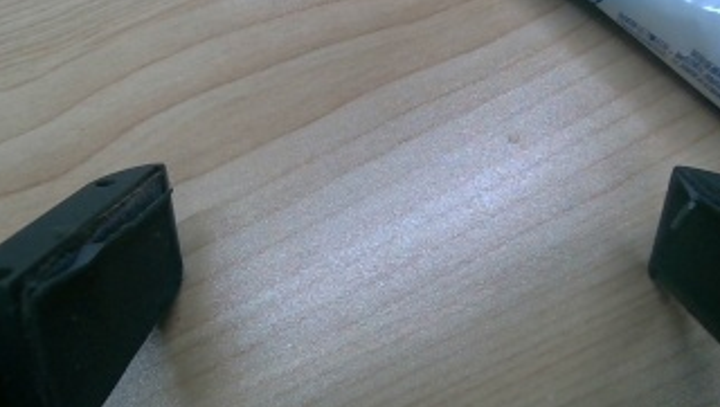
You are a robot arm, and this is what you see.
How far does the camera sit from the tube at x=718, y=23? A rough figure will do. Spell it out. nine centimetres
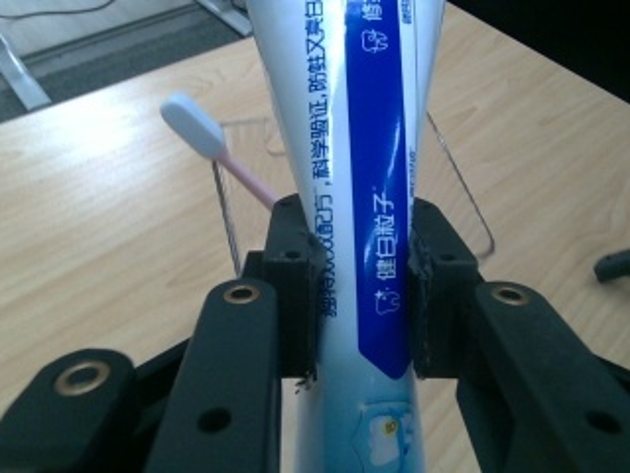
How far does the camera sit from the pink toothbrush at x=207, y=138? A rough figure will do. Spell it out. eighteen centimetres
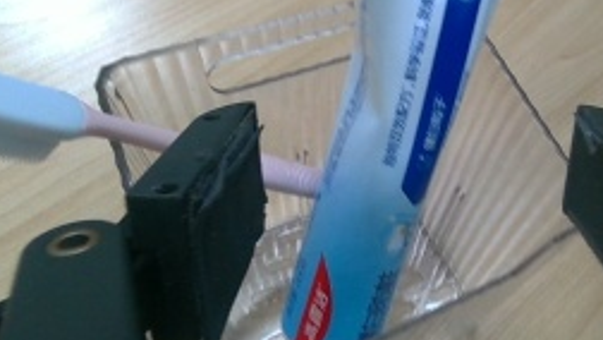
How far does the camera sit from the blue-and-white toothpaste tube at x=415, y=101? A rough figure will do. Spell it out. fourteen centimetres
